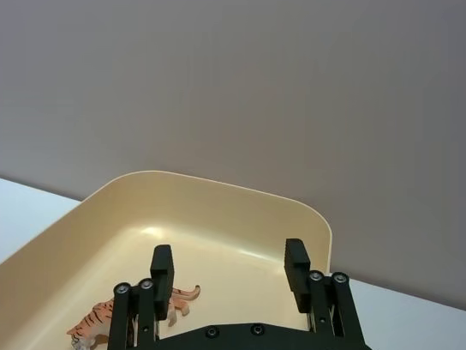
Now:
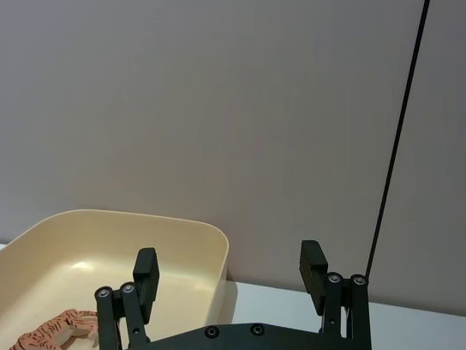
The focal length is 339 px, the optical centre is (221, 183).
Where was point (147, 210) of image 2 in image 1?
[230, 179]
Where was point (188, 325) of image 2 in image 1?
[272, 313]
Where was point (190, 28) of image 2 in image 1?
out of view
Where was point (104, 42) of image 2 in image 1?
out of view
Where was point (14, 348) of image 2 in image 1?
[89, 318]
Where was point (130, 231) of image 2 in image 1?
[208, 200]
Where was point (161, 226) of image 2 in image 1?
[245, 198]
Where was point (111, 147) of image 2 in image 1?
[199, 103]
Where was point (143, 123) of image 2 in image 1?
[244, 76]
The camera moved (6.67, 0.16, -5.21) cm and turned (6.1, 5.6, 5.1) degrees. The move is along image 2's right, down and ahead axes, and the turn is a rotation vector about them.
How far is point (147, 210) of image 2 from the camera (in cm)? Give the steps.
Same point in image 1: (230, 179)
Lens distortion: small
With the camera's turn undone = (230, 179) rotated by (-6.1, -5.6, -5.1) degrees = (198, 216)
Parallax in x = 198 − 147 = 51 px
Pixels from centre = 198 − 221 = -23 px
Depth = (focal length × move right − pixels from centre × move ahead) ÷ parallax = (339 × 6.67 − (-23) × (-5.21)) ÷ 51 = (2261.13 − 119.83) ÷ 51 = 2141.3 ÷ 51 = 42.0 cm
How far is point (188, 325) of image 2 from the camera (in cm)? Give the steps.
Same point in image 1: (272, 313)
Lens distortion: small
With the camera's turn undone = (272, 313) rotated by (-6.1, -5.6, -5.1) degrees = (253, 351)
Parallax in x = 253 − 188 = 65 px
Pixels from centre = 253 − 221 = 32 px
Depth = (focal length × move right − pixels from centre × move ahead) ÷ parallax = (339 × 6.67 − 32 × (-5.21)) ÷ 65 = (2261.13 − (-166.72)) ÷ 65 = 2427.85 ÷ 65 = 37.4 cm
